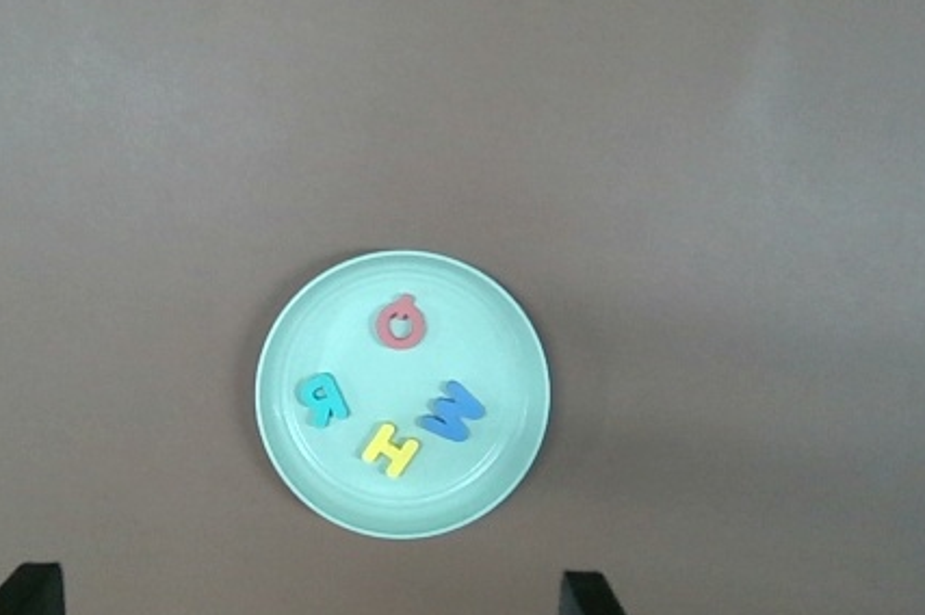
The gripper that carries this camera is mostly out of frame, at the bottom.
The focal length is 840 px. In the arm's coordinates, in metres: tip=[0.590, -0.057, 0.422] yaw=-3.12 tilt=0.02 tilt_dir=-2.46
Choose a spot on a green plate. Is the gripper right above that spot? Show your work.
Green plate: pixel (317, 455)
Where the gripper would land: (344, 338)
Error right in the image ≈ -0.021 m
Error up in the image ≈ -0.083 m
Image right, in the arm's axes = (cos(yaw), sin(yaw)) = (cos(-3.12), sin(-3.12)) = (-1.000, -0.022)
Image up, in the arm's axes = (-sin(yaw), cos(yaw)) = (0.022, -1.000)
Move = error right × image right + error up × image up = -0.021 × (-1.000, -0.022) + (-0.083) × (0.022, -1.000) = (0.019, 0.083) m
Goal = tip + move = (0.590, -0.057) + (0.019, 0.083) = (0.609, 0.026) m
Length of the move = √(0.019² + 0.083²) = 0.085 m
Lined up (within 0.02 m)? 0.085 ≥ 0.02, so no
